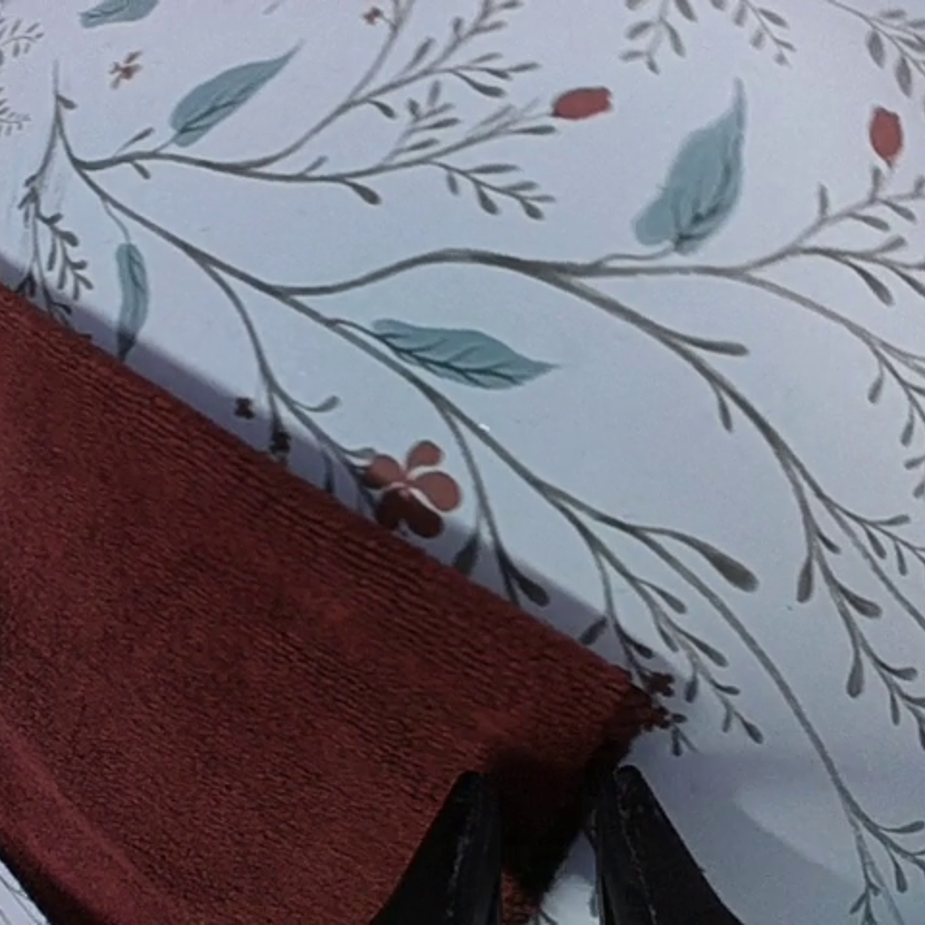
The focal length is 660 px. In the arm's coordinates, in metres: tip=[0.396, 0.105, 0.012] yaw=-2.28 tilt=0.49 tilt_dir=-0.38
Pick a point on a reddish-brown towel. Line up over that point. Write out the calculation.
Reddish-brown towel: pixel (209, 698)
Going straight down, the gripper lands at: (547, 793)
Error right in the image ≈ -0.061 m
Error up in the image ≈ 0.011 m
Image right, in the arm's axes = (cos(yaw), sin(yaw)) = (cos(-2.28), sin(-2.28)) = (-0.651, -0.759)
Image up, in the arm's axes = (-sin(yaw), cos(yaw)) = (0.759, -0.651)
Move = error right * image right + error up * image up = -0.061 * (-0.651, -0.759) + 0.011 * (0.759, -0.651) = (0.048, 0.039) m
Goal = tip + move = (0.396, 0.105) + (0.048, 0.039) = (0.444, 0.144) m
Distance to move = sqrt(0.048^2 + 0.039^2) = 0.062 m
Lined up before the move (within 0.02 m)? 0.062 >= 0.02, so no
